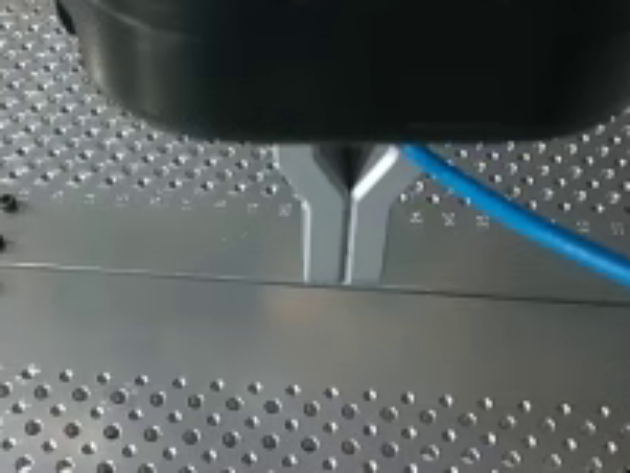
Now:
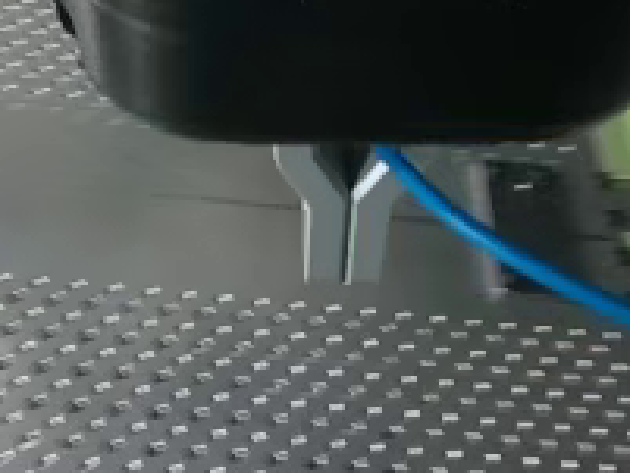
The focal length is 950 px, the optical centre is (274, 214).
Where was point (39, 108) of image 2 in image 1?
[237, 205]
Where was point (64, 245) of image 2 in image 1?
[277, 346]
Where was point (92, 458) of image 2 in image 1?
out of view
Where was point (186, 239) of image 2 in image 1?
[399, 335]
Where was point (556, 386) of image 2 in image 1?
out of view
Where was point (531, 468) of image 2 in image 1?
out of view
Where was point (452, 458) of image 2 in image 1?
out of view
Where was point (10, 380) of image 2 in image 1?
out of view
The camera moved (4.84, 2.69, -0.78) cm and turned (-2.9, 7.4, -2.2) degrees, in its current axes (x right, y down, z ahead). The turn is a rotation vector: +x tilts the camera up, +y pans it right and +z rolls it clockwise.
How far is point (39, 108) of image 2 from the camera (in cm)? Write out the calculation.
Match in image 1: (237, 205)
Lens distortion: small
Without the rotation = (237, 205) rotated by (2.9, -7.4, 2.2) degrees = (114, 153)
Disparity in x = 114 − 39 = 75 px
Pixels from centre = 114 − 274 = -160 px
Depth = (focal length × move right − pixels from centre × move ahead) ÷ disparity = (950 × 4.84 − (-160) × (-0.78)) ÷ 75 = (4598 − 124.8) ÷ 75 = 4473.2 ÷ 75 = 59.6 cm
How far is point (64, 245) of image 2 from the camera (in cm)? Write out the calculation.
Match in image 1: (277, 346)
Lens distortion: small
Without the rotation = (277, 346) rotated by (2.9, -7.4, 2.2) degrees = (150, 296)
Disparity in x = 150 − 64 = 86 px
Pixels from centre = 150 − 274 = -124 px
Depth = (focal length × move right − pixels from centre × move ahead) ÷ disparity = (950 × 4.84 − (-124) × (-0.78)) ÷ 86 = (4598 − 96.72) ÷ 86 = 4501.28 ÷ 86 = 52.3 cm
